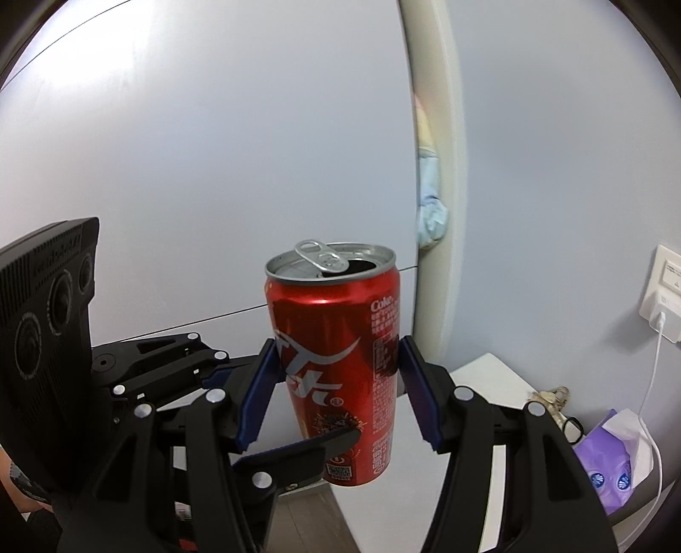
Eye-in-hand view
Query: Which of these is closer to the viewer: the spot at pixel (422, 494) or the spot at pixel (196, 113)?
Result: the spot at pixel (422, 494)
Query: Note to self: check how much farther the spot at pixel (477, 183) is from the camera than the spot at pixel (149, 138).
Result: ~0.125 m
Query: If you measured from the camera, would the spot at pixel (228, 423) or the spot at pixel (512, 170) be closer?
Result: the spot at pixel (228, 423)
Query: What's the camera's distance to the spot at pixel (250, 301)?
Result: ~0.374 m
Query: what is distance between the spot at pixel (196, 113) and the spot at pixel (250, 301)
Result: ~0.286 m
